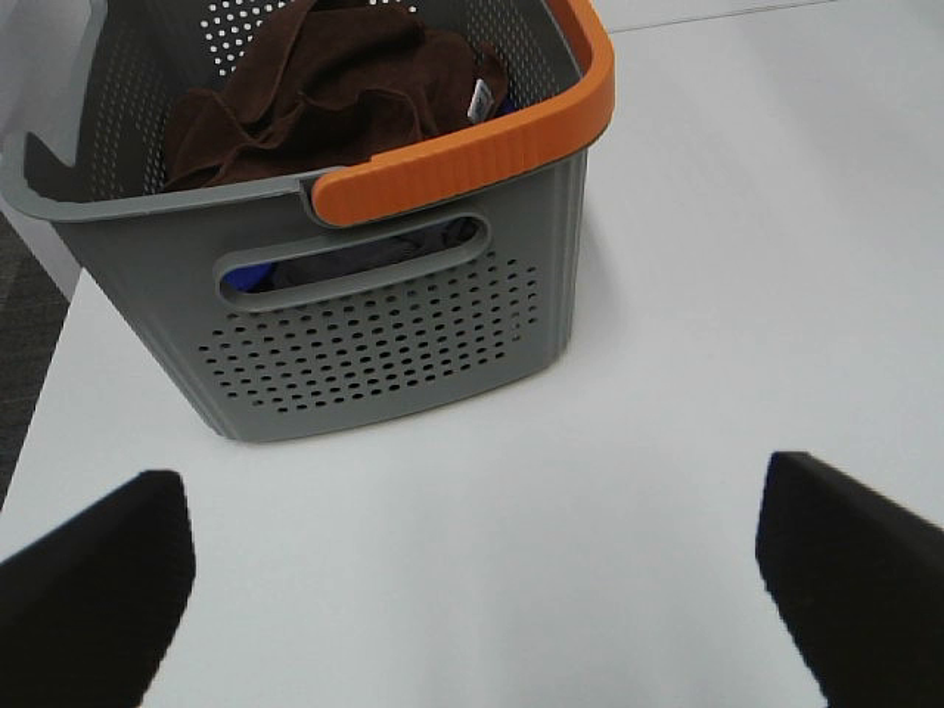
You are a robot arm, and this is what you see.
<question>What is the projected distance from the fingertips to the grey basket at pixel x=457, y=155 along the approach direction? (in m) Roughly is fine.</question>
<answer>0.19m.</answer>
<question>Gripper pointing at the grey basket with under 0.02m of offset from its axis? (Y/N)</question>
<answer>N.</answer>
